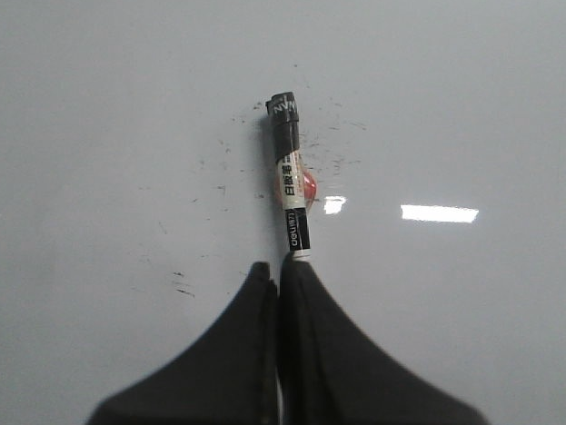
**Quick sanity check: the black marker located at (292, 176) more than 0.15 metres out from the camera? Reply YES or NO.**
YES

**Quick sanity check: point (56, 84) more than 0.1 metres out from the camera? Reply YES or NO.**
YES

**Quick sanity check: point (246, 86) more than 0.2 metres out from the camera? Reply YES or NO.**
YES

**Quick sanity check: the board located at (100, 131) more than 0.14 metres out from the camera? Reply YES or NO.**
YES

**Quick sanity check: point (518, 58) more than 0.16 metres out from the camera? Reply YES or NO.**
YES

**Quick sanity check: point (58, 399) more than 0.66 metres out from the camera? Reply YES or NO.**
NO

